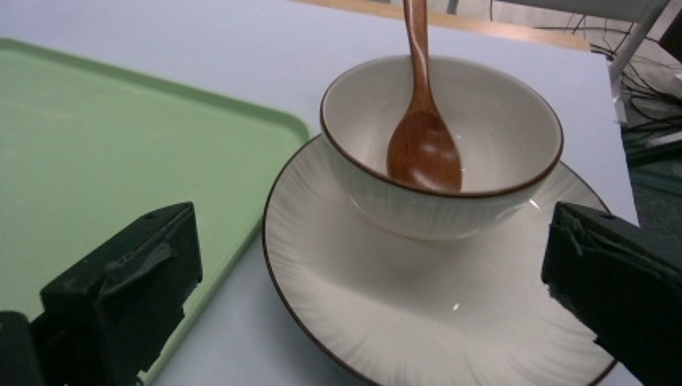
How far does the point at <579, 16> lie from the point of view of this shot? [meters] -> 1.985 m
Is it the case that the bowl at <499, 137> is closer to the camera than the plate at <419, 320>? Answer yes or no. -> No
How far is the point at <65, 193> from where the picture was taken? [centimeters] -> 22.5 cm
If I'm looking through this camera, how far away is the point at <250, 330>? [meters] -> 0.173 m
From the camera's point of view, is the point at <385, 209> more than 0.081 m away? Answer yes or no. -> Yes
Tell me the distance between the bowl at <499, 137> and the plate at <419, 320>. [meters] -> 0.115 m
